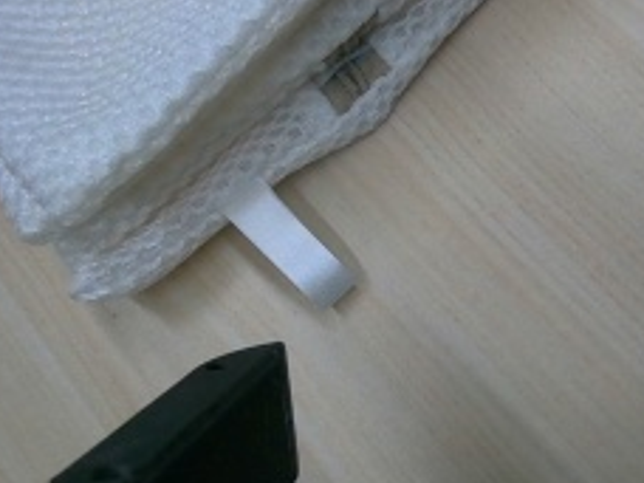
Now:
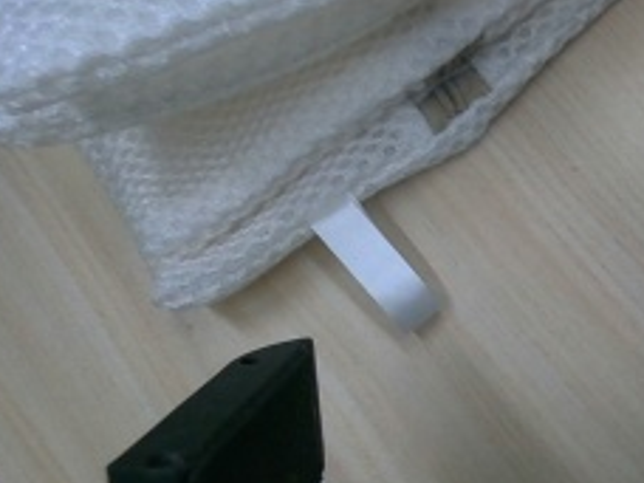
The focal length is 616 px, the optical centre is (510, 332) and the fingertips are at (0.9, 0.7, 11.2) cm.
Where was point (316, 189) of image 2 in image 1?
[225, 175]
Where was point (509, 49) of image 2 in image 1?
[405, 28]
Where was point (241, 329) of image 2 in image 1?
[166, 317]
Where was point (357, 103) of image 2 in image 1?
[259, 86]
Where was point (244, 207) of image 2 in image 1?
[157, 197]
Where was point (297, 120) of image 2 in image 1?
[201, 105]
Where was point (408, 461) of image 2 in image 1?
[342, 448]
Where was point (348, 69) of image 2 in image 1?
[248, 55]
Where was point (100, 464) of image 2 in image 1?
[38, 467]
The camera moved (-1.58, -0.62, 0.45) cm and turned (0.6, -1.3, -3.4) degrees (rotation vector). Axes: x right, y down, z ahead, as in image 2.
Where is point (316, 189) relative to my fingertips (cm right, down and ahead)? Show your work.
Same point in image 1: (225, 175)
Lens distortion: small
Corrected for the turn = (225, 175) rotated by (-0.6, 1.3, 3.4) degrees = (252, 167)
Shift in x = 252 − 316 = -64 px
Pixels from centre = 252 − 510 = -258 px
Depth = (focal length × move right − pixels from centre × move ahead) / shift = (616 × (-1.58) − (-258) × 0.45) / (-64) = (-973.28 − (-116.1)) / (-64) = -857.18 / (-64) = 13.4 cm
Right of the camera = (x − centre x) × depth / focal length = (316 − 510) × 13.4 / 616 = -4.2 cm
Down from the camera = (y − centre y) × depth / focal length = (189 − 332) × 13.4 / 616 = -3.1 cm
Offset = (right, down, depth) − fingertips = (-4.2, -3.1, 13.4) − (0.9, 0.7, 11.2) = (-5.1, -3.8, 2.2) cm
If I closed now, would that point be between the fingertips? no
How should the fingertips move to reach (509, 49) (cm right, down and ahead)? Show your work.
Same point in image 1: (405, 28)
Lens distortion: small
Corrected for the turn = (405, 28) rotated by (-0.6, 1.3, 3.4) degrees = (438, 32)
Shift in x = 438 − 509 = -71 px
Pixels from centre = 438 − 510 = -72 px
Depth = (focal length × move right − pixels from centre × move ahead) / shift = (616 × (-1.58) − (-72) × 0.45) / (-71) = (-973.28 − (-32.4)) / (-71) = -940.88 / (-71) = 13.3 cm
Right of the camera = (x − centre x) × depth / focal length = (509 − 510) × 13.3 / 616 = 0.0 cm
Down from the camera = (y − centre y) × depth / focal length = (49 − 332) × 13.3 / 616 = -6.1 cm
Offset = (right, down, depth) − fingertips = (0.0, -6.1, 13.3) − (0.9, 0.7, 11.2) = (-0.9, -6.8, 2.1) cm
If I closed now, would that point be between the fingertips? no
